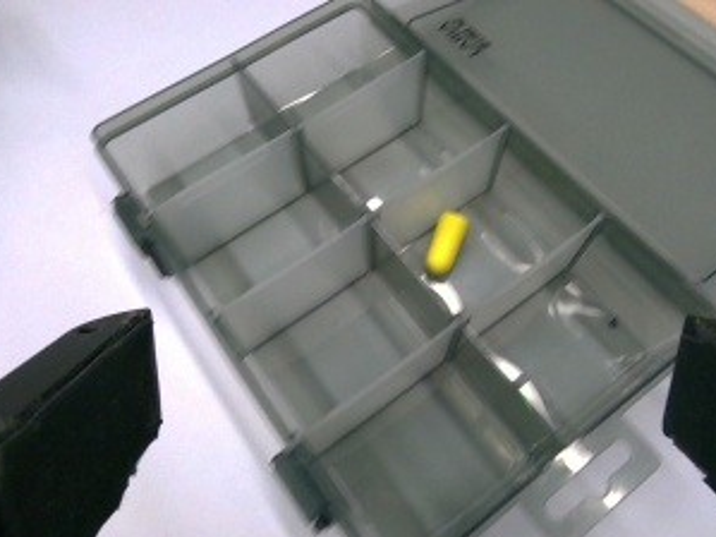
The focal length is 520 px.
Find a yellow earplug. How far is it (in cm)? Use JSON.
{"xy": [453, 221], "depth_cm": 20.8}
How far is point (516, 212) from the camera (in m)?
0.223
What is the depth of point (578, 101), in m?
0.240
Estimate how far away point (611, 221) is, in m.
0.178
